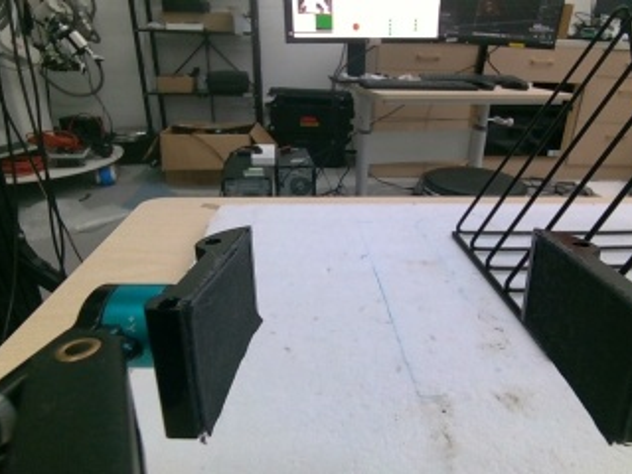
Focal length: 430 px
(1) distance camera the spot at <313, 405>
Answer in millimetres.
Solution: 190 millimetres.
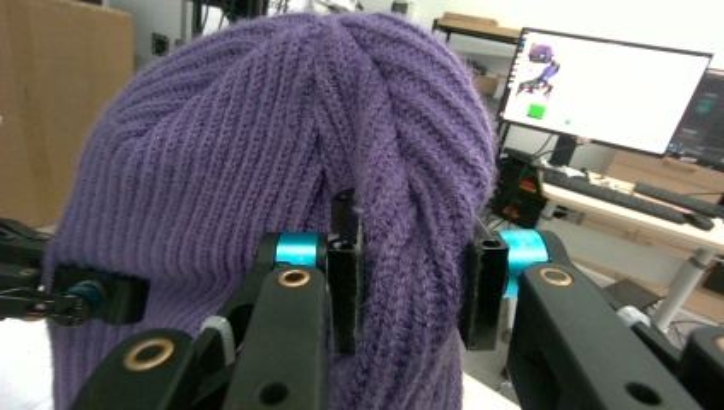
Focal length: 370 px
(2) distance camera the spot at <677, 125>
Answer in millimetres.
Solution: 1301 millimetres.
